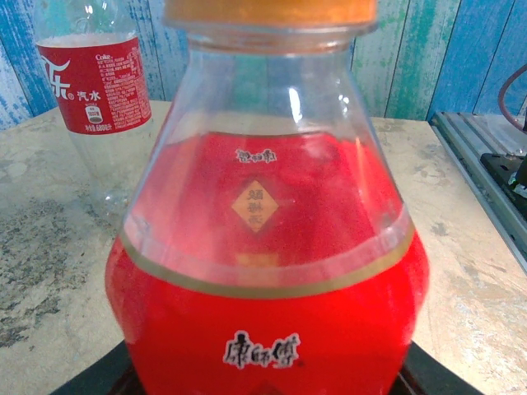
the bottle at [86, 39] distance from viewpoint: 218 mm.
width (the red label at [97, 81]): 65 mm.
